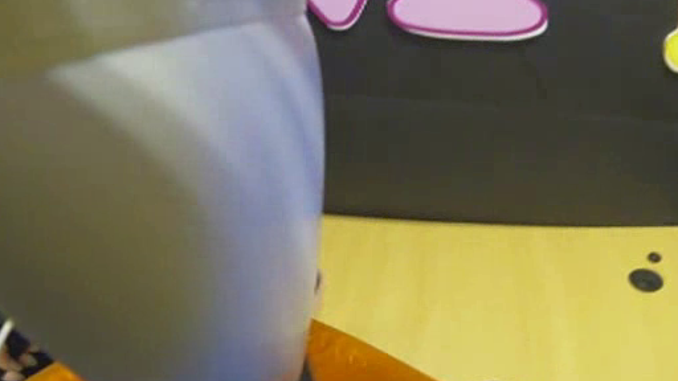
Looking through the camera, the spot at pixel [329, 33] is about 385 millimeters away.
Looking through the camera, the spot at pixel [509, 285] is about 427 millimeters away.
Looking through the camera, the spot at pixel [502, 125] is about 429 millimeters away.
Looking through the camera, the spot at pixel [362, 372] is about 105 millimeters away.
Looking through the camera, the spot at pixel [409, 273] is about 455 millimeters away.
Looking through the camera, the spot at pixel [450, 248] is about 493 millimeters away.
